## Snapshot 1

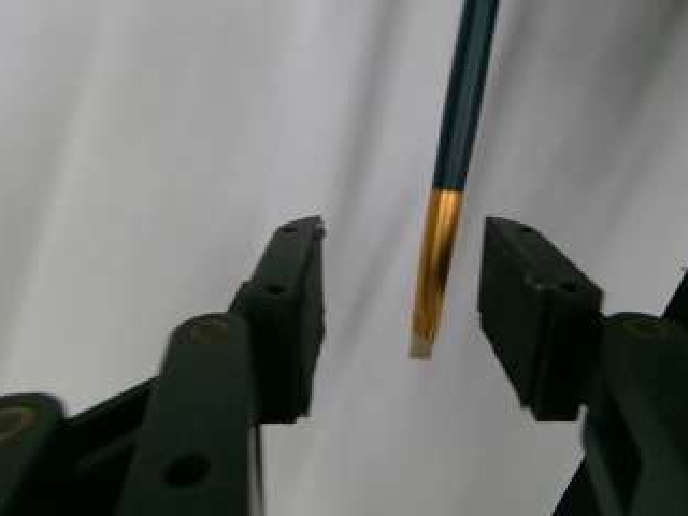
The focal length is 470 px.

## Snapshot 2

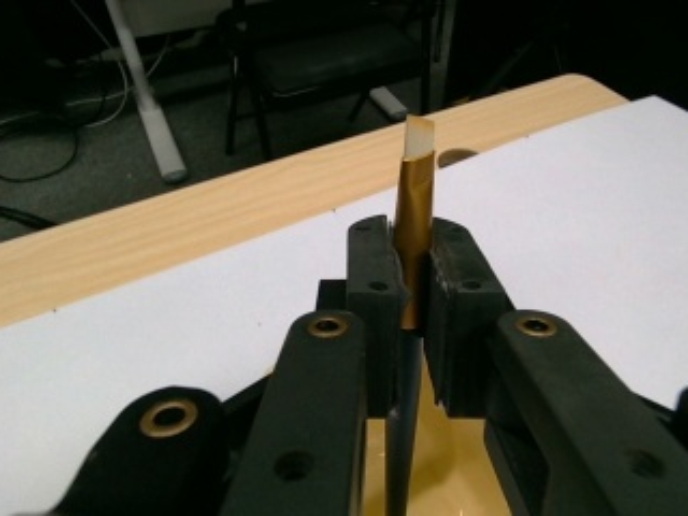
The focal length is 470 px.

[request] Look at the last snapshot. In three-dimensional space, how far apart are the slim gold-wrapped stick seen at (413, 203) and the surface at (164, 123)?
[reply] 62.2 inches
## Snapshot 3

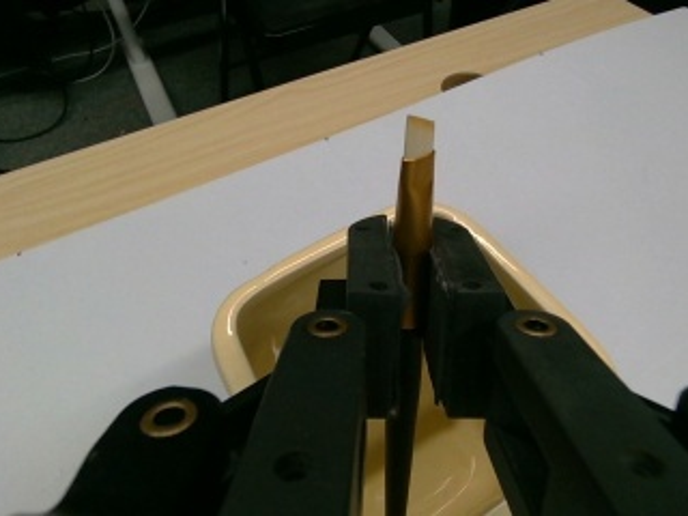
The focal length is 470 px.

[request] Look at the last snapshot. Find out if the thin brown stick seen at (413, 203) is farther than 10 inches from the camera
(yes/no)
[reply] No
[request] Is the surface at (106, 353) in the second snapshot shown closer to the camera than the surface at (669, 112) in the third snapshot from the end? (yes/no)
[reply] No
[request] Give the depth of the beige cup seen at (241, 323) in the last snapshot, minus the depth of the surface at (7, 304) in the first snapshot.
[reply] -1.2 inches
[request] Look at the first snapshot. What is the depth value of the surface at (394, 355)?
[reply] 6.4 inches
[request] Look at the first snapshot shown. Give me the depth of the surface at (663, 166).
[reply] 6.0 inches
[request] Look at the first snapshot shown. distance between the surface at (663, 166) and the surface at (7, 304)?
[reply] 8.7 inches
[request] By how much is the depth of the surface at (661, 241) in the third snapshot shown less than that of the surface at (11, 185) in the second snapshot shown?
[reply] 44.5 inches
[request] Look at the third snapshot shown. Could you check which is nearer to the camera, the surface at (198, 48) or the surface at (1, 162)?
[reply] The surface at (1, 162)
